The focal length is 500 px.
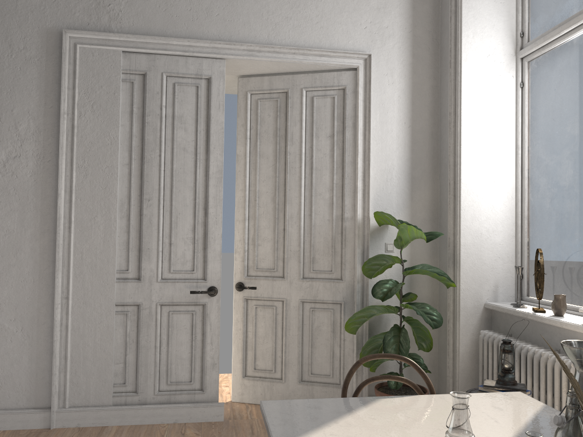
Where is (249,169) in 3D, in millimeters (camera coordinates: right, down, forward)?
(-367, -464, 4370)

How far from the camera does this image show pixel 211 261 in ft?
12.9

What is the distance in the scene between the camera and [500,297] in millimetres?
3893

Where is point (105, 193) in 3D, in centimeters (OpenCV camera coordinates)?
(-140, -22, 380)

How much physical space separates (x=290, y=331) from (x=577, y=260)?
2187 millimetres

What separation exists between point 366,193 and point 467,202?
78cm

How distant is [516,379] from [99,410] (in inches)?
115

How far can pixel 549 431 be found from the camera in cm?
168

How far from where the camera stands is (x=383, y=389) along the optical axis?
380 cm

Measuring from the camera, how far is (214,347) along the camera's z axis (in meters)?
3.92

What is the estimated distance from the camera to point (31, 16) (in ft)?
12.3

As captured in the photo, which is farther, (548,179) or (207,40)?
(207,40)

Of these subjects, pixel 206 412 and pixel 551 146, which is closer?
pixel 551 146

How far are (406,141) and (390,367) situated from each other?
1.86 metres

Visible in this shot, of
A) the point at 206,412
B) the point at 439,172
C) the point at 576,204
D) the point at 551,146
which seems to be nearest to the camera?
the point at 576,204

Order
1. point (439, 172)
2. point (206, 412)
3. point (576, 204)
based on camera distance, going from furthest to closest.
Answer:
point (439, 172), point (206, 412), point (576, 204)

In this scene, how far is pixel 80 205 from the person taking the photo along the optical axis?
3.76 meters

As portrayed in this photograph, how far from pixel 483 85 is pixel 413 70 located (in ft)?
1.95

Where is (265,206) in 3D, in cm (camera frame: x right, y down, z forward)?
(-22, -14, 432)

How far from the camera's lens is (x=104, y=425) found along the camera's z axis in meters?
3.72

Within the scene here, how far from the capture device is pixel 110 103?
3818 mm

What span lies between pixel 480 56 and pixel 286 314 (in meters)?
2.57

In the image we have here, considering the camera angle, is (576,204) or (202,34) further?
(202,34)
